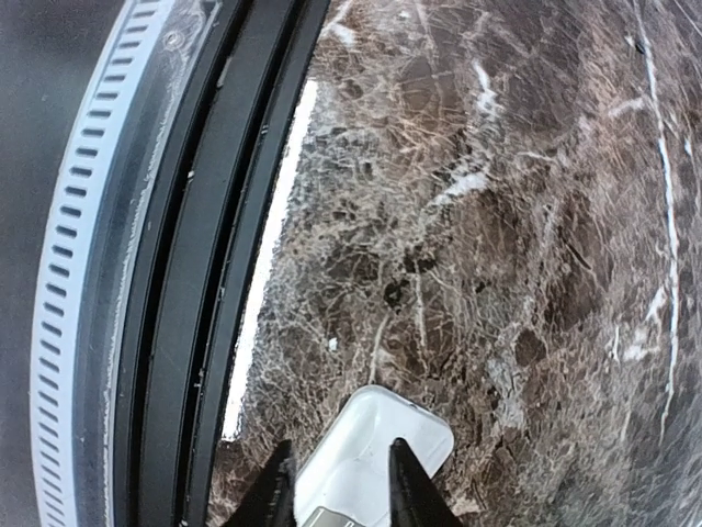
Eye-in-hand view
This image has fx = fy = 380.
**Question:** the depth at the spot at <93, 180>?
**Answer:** 0.161m

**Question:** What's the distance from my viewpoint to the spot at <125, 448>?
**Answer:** 0.161m

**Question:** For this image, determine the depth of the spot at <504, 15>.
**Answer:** 0.154m

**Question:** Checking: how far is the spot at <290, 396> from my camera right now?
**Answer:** 0.158m

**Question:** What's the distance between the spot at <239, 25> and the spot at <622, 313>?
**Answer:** 0.241m

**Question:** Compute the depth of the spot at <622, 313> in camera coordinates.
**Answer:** 0.149m

